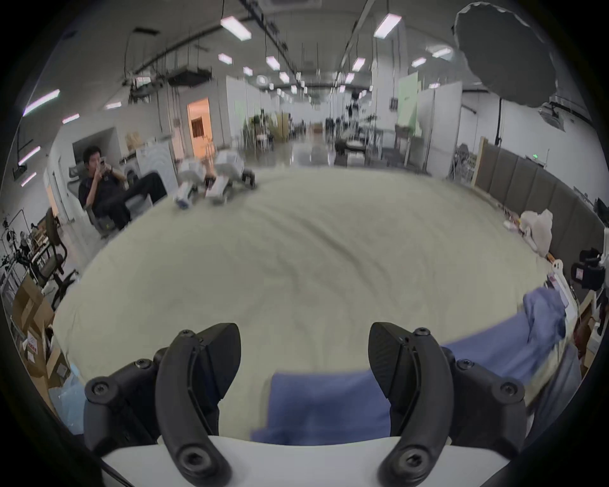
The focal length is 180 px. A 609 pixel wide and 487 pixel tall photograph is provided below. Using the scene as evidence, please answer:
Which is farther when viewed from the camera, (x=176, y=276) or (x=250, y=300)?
(x=176, y=276)

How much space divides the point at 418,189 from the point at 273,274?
2.538 feet

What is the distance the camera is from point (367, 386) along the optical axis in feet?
0.535

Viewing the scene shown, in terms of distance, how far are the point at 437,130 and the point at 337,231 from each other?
11.321 ft

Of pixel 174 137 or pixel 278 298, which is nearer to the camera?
pixel 278 298

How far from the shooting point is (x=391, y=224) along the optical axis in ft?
1.481

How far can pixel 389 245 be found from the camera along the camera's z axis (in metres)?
0.378

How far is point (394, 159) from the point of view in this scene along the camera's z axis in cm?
373.7

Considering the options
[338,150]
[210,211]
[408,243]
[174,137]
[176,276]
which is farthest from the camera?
[174,137]

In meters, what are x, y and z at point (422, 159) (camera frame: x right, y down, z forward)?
(2.397, -1.722, 2.880)

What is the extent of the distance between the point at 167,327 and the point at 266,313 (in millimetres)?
176

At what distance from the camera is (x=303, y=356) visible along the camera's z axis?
0.663 ft

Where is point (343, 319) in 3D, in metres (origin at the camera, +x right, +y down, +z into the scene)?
(0.055, 0.110, 0.244)

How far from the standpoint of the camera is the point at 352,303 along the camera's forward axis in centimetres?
26.5

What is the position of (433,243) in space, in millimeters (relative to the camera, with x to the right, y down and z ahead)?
(326, -2, 382)

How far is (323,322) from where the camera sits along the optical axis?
241 millimetres

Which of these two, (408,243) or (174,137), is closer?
(408,243)

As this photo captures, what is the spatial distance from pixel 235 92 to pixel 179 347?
25.193ft

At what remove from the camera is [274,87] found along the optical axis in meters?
4.857

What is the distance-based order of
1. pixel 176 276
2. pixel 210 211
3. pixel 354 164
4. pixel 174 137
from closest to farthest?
pixel 176 276
pixel 210 211
pixel 354 164
pixel 174 137

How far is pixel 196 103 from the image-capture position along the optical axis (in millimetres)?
4519

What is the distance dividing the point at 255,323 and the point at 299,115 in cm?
710.5

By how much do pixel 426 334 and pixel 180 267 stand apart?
0.427m
